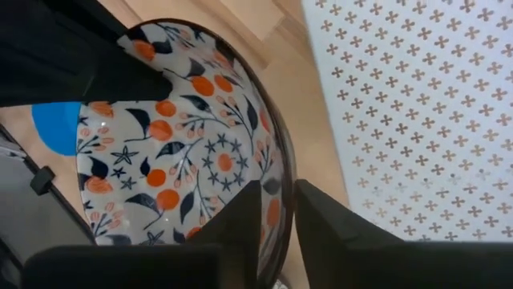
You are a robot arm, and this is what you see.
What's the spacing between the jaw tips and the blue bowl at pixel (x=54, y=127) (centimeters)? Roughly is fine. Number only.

44

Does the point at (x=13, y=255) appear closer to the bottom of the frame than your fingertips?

Yes.

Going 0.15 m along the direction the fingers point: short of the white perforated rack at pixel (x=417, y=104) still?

No.

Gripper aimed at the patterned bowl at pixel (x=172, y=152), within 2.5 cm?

No.

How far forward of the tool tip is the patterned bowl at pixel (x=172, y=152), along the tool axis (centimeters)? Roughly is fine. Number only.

5

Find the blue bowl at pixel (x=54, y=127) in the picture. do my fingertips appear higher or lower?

Lower.

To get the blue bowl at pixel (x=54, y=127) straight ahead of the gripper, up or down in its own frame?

down

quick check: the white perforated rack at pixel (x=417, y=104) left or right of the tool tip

right

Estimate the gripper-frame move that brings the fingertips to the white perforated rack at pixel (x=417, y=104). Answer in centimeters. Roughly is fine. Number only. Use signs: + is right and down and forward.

[10, -2, 7]

